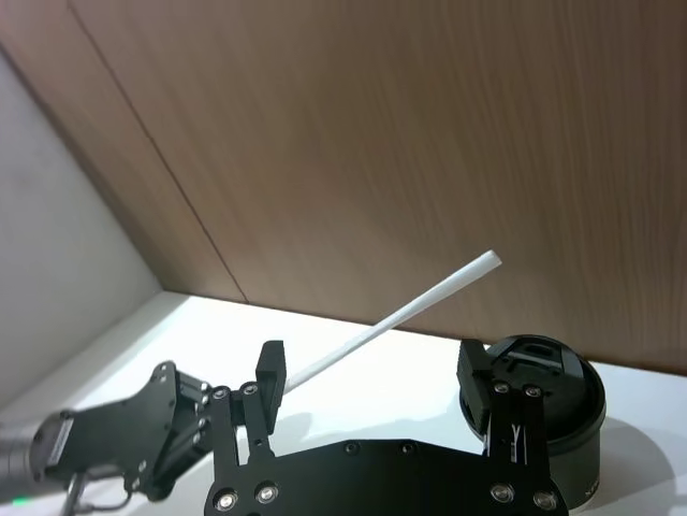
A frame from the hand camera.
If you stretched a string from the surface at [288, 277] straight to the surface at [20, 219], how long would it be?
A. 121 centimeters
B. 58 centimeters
B.
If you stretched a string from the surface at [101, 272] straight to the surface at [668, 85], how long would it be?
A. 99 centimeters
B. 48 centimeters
A.
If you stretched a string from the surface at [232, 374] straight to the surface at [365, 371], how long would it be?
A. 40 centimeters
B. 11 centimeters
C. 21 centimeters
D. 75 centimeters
C.
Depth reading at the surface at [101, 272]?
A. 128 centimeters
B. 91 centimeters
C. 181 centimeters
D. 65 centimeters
B.
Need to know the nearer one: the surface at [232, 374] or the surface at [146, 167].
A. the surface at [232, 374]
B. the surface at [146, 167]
A.
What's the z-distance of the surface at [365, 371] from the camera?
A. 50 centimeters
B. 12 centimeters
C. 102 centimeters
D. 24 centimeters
A.
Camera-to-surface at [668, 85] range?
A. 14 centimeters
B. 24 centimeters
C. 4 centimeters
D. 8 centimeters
B.
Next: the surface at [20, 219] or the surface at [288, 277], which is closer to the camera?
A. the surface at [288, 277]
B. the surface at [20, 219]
A.
